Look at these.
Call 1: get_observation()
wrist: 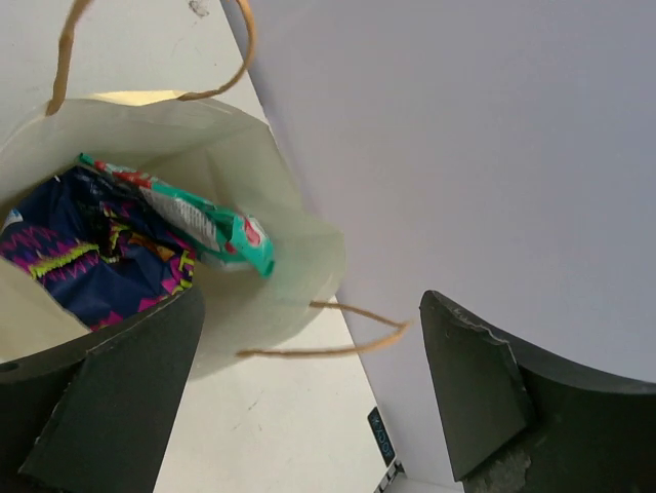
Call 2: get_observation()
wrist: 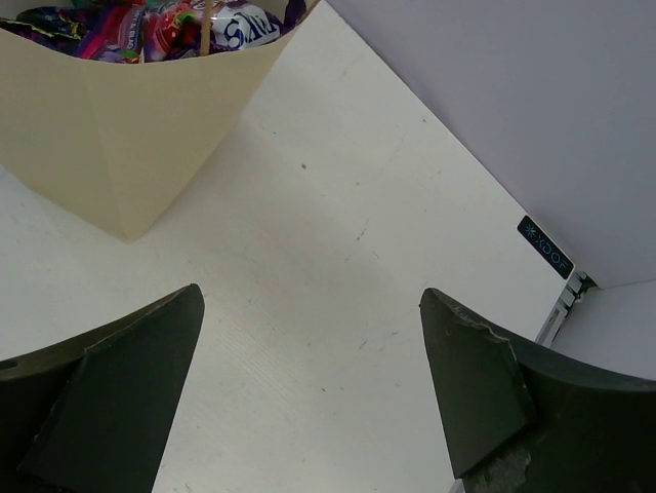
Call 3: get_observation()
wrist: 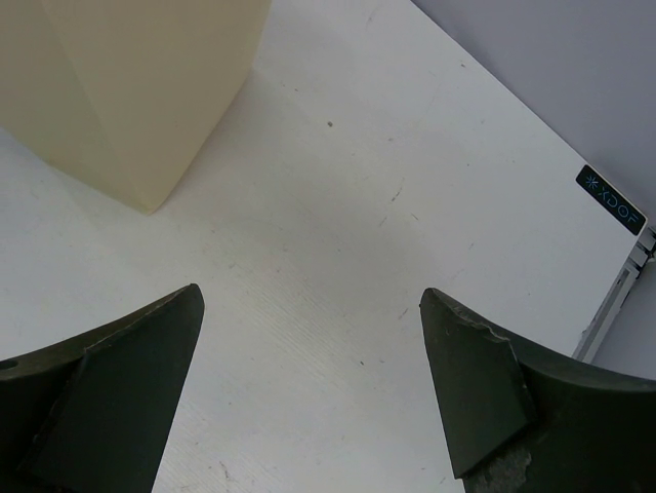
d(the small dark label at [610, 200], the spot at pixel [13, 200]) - 68.7 cm
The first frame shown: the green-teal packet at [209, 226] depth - 31.3 cm
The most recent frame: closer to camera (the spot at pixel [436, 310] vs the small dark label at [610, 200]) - The spot at pixel [436, 310]
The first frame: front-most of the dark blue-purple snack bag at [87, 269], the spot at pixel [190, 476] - The dark blue-purple snack bag at [87, 269]
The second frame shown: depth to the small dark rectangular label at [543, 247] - 59.9 cm
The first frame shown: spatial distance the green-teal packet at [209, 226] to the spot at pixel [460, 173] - 33.9 cm
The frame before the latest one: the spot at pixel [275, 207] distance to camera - 48.1 cm
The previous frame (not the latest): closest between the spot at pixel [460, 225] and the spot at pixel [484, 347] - The spot at pixel [484, 347]
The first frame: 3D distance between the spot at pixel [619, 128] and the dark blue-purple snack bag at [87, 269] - 49.0 cm
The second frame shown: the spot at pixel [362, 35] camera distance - 59.3 cm
